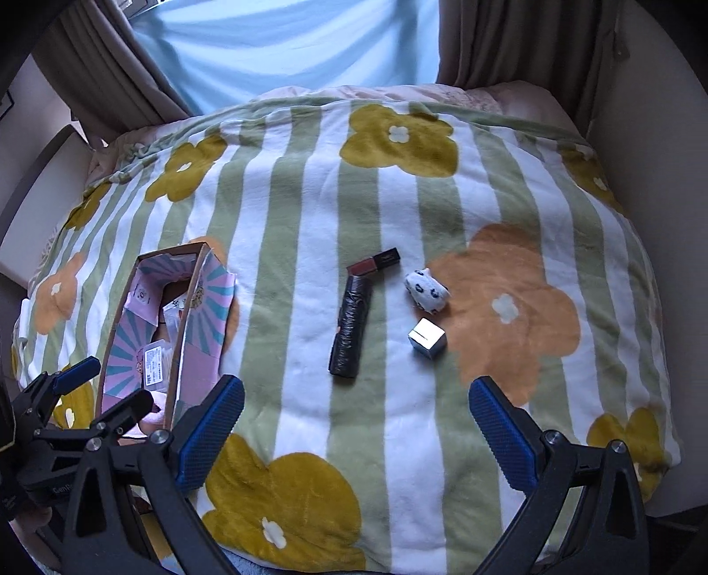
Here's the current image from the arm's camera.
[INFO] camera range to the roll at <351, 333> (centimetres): 37.3
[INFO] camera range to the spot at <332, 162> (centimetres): 47.0
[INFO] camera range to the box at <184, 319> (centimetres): 30.7
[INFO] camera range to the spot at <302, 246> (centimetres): 44.9
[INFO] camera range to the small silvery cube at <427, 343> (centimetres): 33.6
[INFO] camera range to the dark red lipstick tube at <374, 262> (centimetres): 40.8
